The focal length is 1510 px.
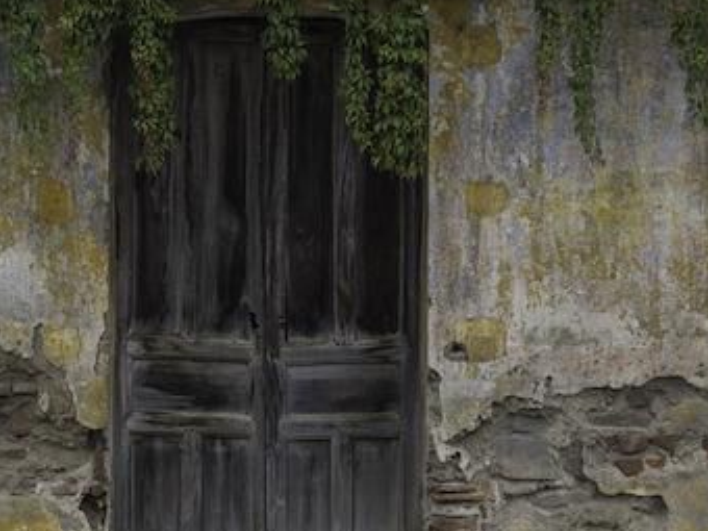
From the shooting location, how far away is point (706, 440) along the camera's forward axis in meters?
6.01

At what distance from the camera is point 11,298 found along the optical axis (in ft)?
19.3

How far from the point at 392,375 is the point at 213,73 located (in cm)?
145

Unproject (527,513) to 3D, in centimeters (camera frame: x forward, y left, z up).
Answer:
(598, -68, -97)

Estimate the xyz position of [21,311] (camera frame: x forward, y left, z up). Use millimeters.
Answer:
(5885, 1307, -180)

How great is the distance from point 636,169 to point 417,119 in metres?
0.98

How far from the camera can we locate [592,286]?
6.01m

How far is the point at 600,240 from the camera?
602 centimetres

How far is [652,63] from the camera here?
6.02 meters

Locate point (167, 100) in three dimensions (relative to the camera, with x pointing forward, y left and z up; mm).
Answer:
(5593, 691, 611)

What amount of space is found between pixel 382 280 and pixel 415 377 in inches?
16.8

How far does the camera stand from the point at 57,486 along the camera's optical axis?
19.4 feet

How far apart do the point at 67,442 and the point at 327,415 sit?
108cm

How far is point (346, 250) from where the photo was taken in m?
6.26

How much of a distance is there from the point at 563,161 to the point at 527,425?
3.44 feet

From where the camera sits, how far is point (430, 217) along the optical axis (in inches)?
236

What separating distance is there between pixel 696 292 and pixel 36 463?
8.80 feet

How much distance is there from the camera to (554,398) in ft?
19.7
